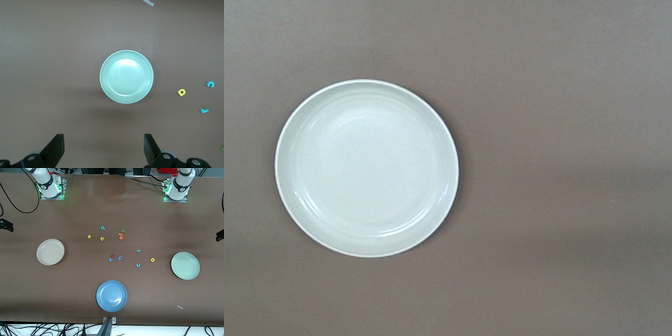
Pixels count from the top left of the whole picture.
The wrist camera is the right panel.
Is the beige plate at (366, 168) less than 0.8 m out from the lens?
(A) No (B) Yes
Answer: B
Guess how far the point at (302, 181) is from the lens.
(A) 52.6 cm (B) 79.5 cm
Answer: A
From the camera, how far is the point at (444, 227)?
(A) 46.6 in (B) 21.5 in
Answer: B
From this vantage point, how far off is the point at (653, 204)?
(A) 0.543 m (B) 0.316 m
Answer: A
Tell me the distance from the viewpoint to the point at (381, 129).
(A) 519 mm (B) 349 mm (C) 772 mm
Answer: A
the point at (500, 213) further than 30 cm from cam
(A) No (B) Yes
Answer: B
